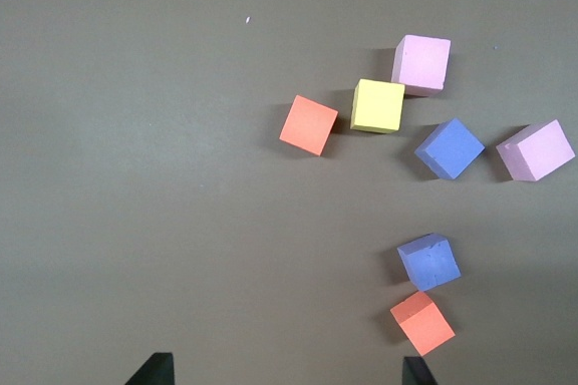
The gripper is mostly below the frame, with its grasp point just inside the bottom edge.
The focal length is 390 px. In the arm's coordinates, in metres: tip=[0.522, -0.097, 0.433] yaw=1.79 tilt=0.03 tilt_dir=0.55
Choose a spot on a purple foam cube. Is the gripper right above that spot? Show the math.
Purple foam cube: at (426, 256)
Spot straight below the gripper: (304, 237)
Error right in the picture ≈ 0.174 m
Error up in the picture ≈ -0.021 m
Picture right, in the arm's axes = (cos(yaw), sin(yaw)) = (cos(1.79), sin(1.79)) = (-0.217, 0.976)
Picture up, in the arm's axes = (-sin(yaw), cos(yaw)) = (-0.976, -0.217)
Move = error right × picture right + error up × picture up = 0.174 × (-0.217, 0.976) + (-0.021) × (-0.976, -0.217) = (-0.017, 0.174) m
New position = tip + move = (0.522, -0.097) + (-0.017, 0.174) = (0.505, 0.077) m
Length of the move = √((-0.017)² + 0.174²) = 0.175 m
Lined up (within 0.02 m)? 0.175 ≥ 0.02, so no
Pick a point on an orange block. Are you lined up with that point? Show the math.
Orange block: at (308, 124)
Spot straight below the gripper: (304, 237)
Error right in the picture ≈ 0.009 m
Error up in the picture ≈ 0.161 m
Picture right, in the arm's axes = (cos(yaw), sin(yaw)) = (cos(1.79), sin(1.79)) = (-0.217, 0.976)
Picture up, in the arm's axes = (-sin(yaw), cos(yaw)) = (-0.976, -0.217)
Move = error right × picture right + error up × picture up = 0.009 × (-0.217, 0.976) + 0.161 × (-0.976, -0.217) = (-0.159, -0.026) m
New position = tip + move = (0.522, -0.097) + (-0.159, -0.026) = (0.363, -0.123) m
Length of the move = √((-0.159)² + (-0.026)²) = 0.161 m
Lined up (within 0.02 m)? 0.161 ≥ 0.02, so no
